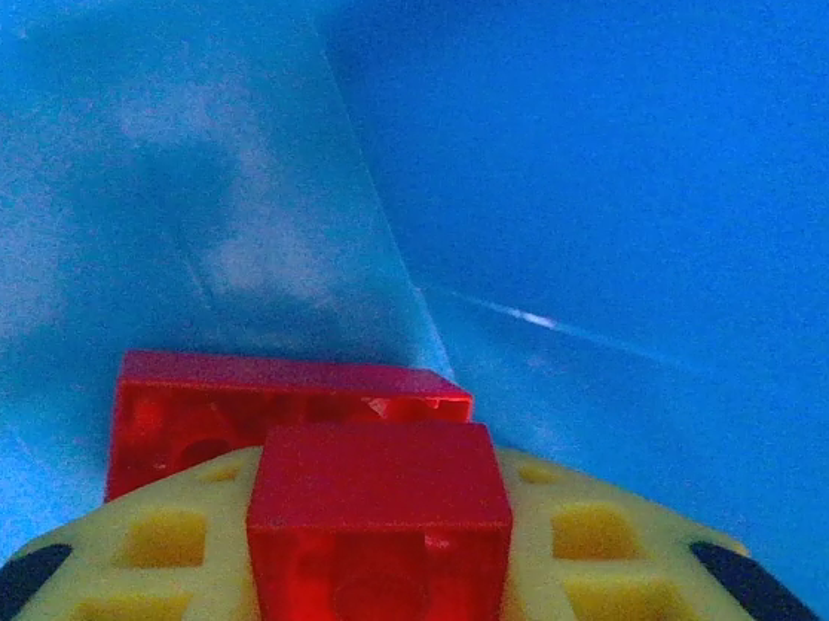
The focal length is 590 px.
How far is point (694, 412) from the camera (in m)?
0.071
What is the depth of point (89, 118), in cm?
10.3
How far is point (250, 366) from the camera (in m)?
0.110
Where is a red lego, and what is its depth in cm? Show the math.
Pixel: (378, 523)
Endpoints: (247, 521), (511, 521)
Span in pixels = 511 - 247 = 264 px
Real span ~ 2.8 cm
Distance from the camera = focal length * real span / span in pixels = 590 * 2.8 / 264 = 6.3 cm
